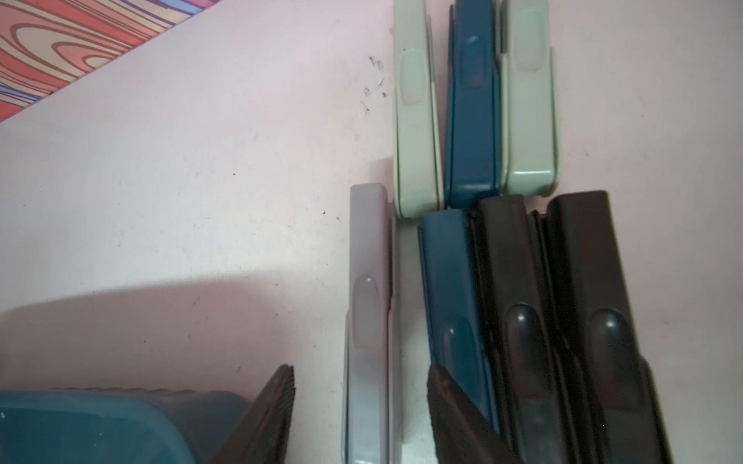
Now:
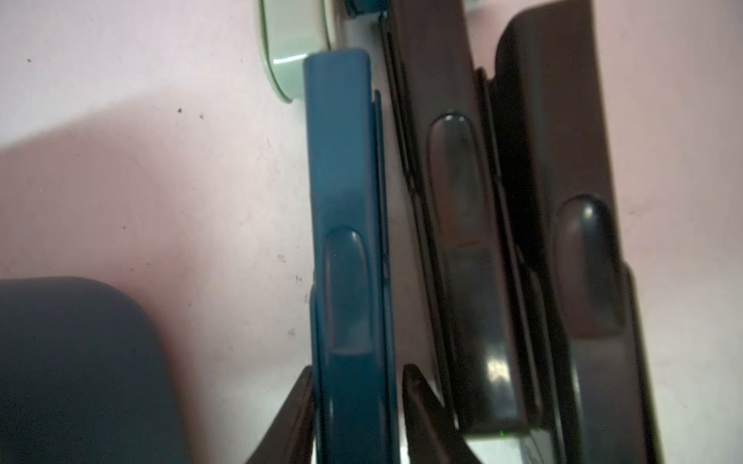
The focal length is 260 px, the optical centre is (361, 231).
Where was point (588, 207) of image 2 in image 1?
[610, 317]
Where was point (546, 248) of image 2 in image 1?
[584, 341]
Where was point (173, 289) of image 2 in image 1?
[304, 330]
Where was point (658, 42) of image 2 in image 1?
[669, 203]
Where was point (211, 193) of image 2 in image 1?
[339, 267]
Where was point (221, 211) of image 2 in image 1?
[345, 280]
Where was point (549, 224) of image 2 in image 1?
[585, 325]
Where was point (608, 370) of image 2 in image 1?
[634, 436]
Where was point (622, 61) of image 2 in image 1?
[642, 213]
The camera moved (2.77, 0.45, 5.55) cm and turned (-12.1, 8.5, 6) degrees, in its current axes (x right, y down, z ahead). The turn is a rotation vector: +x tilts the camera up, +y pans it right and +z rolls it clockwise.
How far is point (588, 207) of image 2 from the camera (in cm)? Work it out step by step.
Match in image 1: (610, 317)
Lens distortion: small
Without the rotation = (610, 317) rotated by (12.1, -8.5, -6) degrees = (542, 233)
Parallax in x = 542 - 588 = -46 px
Pixels from centre = 542 - 361 = 181 px
Depth = (focal length × move right - pixels from centre × move ahead) / parallax = (260 × 2.77 - 181 × 5.55) / (-46) = (720.2 - 1004.55) / (-46) = -284.35 / (-46) = 6.2 cm
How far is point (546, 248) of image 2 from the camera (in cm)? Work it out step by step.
Match in image 1: (584, 341)
Lens distortion: small, but non-square pixels can throw off triangulation
Estimated depth ≈ 6.8 cm
